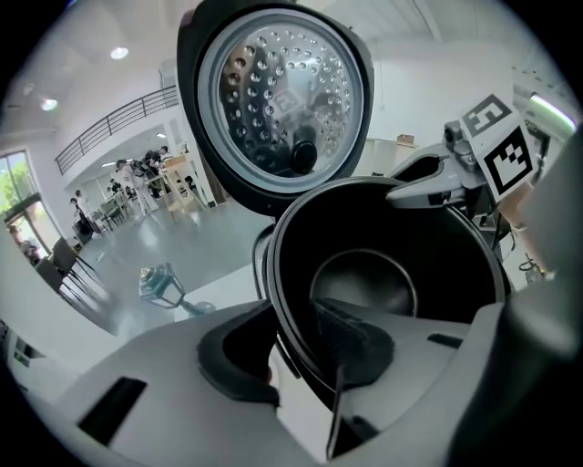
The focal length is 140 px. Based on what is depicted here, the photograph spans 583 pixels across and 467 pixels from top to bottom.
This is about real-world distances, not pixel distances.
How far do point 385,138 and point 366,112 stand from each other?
2.629 metres

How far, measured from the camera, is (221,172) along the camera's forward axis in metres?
0.120

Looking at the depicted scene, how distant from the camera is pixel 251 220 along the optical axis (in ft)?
5.341

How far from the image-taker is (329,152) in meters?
0.196

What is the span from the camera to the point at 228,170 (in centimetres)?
12.3

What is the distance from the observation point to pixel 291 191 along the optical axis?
0.190 meters

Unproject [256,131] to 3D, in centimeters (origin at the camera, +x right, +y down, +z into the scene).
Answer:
(-3.8, -10.8, 12.6)

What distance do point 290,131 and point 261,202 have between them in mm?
94

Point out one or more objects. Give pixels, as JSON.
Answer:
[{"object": "raised lid", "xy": [282, 92]}, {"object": "pot", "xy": [437, 246]}]

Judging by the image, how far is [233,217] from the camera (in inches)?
67.22

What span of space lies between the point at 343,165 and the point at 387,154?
8.277 ft

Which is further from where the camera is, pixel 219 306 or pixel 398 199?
pixel 219 306

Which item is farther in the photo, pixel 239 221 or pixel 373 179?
pixel 239 221

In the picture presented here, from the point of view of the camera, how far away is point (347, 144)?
0.655 feet

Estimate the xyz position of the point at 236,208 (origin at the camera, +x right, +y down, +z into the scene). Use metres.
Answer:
(-0.789, -0.344, 1.863)

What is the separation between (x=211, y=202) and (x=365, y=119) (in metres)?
2.212

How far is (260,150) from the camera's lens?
0.140 meters
